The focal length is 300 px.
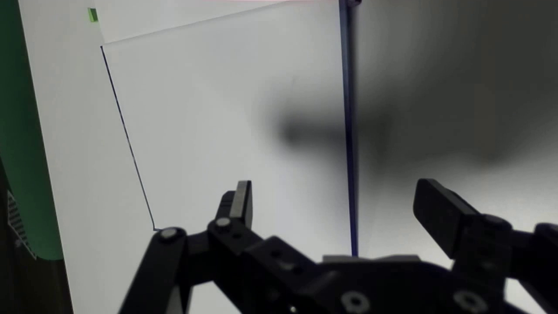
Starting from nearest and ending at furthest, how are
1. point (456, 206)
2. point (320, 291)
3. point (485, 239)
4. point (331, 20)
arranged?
1. point (320, 291)
2. point (485, 239)
3. point (456, 206)
4. point (331, 20)

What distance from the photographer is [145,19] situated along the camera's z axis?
0.277m

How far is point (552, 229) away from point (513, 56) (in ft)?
0.329

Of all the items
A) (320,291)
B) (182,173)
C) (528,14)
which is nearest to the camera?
(320,291)

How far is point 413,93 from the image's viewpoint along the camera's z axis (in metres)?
0.185

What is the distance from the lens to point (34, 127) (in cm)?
49.1

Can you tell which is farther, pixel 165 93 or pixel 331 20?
pixel 165 93

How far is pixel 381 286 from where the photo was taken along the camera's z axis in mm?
81

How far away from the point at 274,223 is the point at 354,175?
0.085m

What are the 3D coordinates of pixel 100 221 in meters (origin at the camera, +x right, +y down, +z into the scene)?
(-0.245, 0.091, 0.419)

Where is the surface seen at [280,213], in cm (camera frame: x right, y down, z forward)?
(0.5, 4.9, 25.2)

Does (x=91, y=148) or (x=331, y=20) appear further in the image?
(x=91, y=148)

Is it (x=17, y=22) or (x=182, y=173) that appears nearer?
(x=182, y=173)

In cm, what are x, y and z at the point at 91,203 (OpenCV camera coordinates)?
(-26.0, 6.6, 42.3)

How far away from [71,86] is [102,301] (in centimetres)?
32.7

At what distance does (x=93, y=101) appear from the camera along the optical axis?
0.367m

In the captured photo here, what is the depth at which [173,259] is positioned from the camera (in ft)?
0.311

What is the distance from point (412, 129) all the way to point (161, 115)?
234 mm

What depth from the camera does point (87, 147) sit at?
39.7 cm

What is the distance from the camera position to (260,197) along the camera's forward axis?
259 mm

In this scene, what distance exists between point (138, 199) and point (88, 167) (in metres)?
0.111

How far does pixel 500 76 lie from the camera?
0.163m

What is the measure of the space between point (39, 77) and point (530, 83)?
55.2 centimetres
